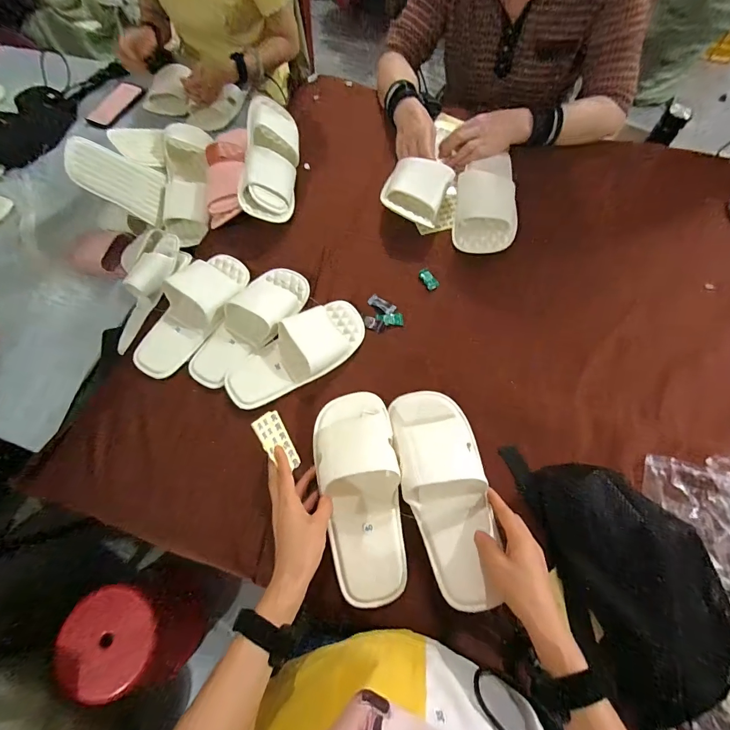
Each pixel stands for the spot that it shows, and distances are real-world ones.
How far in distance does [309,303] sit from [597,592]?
0.570 metres

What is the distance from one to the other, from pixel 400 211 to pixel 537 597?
1.986ft

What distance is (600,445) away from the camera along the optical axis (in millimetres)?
545

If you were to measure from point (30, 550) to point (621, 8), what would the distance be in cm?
161.9

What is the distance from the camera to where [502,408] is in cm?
56.1

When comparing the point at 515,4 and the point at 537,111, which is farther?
the point at 537,111

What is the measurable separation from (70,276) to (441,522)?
904mm

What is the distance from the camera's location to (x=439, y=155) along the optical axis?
73.5 cm

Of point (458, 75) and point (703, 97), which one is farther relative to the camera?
point (703, 97)

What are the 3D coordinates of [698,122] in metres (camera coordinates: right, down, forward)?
(1.595, -1.159, 1.796)

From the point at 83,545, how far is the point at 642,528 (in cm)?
122.6

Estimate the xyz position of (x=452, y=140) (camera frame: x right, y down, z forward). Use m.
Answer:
(0.167, -0.431, 0.720)

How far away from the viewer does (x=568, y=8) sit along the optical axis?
2.289 ft

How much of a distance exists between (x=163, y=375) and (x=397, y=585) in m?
0.455

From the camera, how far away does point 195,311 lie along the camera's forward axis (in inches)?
24.30

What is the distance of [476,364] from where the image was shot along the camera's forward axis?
1.929 ft

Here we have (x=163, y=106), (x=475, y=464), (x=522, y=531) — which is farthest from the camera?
(x=163, y=106)

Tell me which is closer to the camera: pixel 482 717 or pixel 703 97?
pixel 482 717

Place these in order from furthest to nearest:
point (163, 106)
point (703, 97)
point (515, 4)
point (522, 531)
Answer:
point (703, 97) → point (163, 106) → point (515, 4) → point (522, 531)

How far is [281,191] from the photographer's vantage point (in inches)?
26.71

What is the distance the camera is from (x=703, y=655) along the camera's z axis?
16.00 inches

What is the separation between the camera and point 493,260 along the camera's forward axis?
671 millimetres

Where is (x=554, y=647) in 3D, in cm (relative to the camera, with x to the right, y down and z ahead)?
(17.6, 26.2, 34.4)
